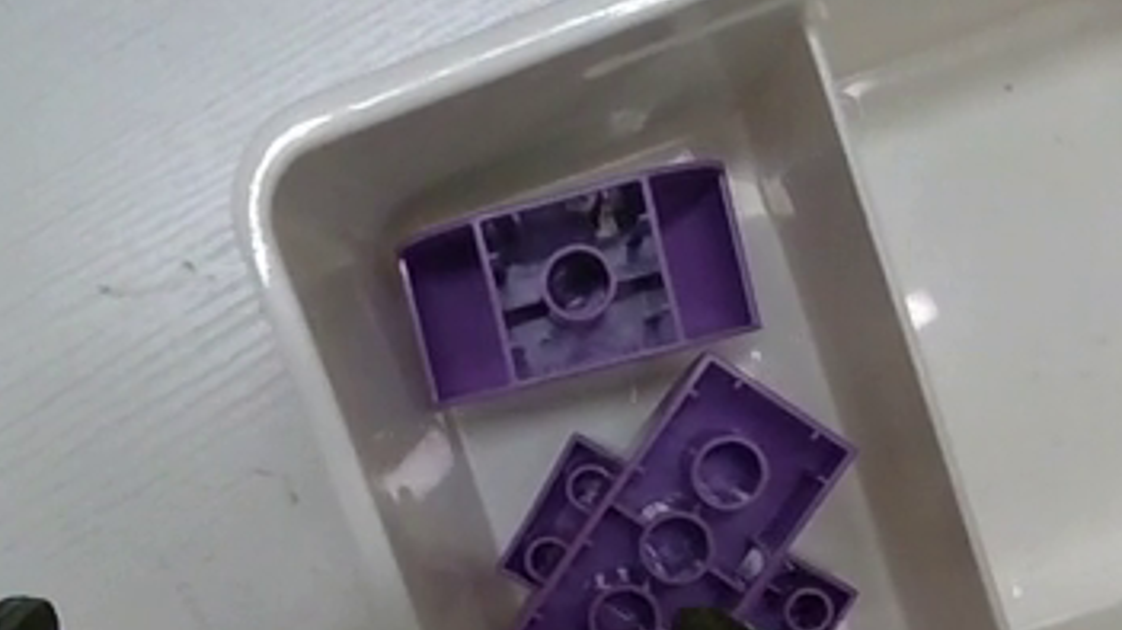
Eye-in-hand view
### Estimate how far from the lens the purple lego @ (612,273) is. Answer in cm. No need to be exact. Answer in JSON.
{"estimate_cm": 22}

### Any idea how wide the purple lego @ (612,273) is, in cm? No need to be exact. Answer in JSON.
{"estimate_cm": 3}

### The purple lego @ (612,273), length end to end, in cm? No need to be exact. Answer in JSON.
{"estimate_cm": 6}

